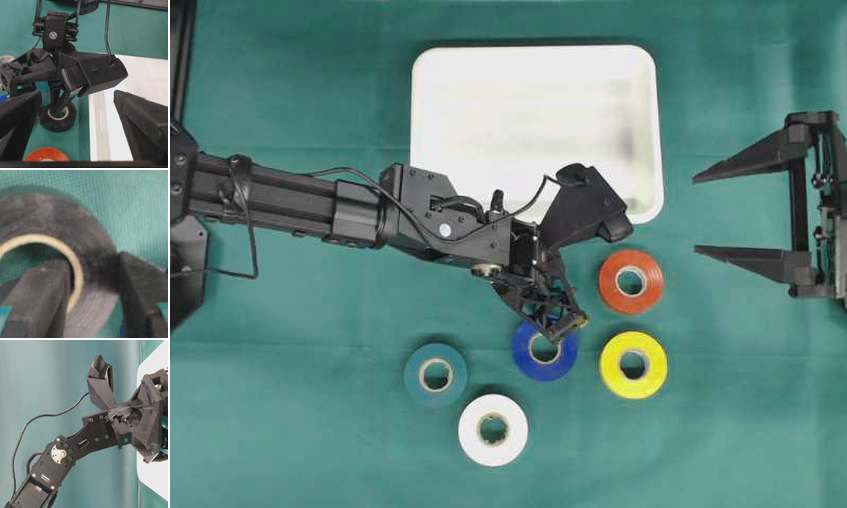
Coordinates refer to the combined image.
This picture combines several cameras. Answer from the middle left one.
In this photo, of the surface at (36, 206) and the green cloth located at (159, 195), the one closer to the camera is the surface at (36, 206).
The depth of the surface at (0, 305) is 82 mm.
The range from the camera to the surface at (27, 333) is 71 mm.
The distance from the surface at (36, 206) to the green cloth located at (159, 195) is 65 mm.
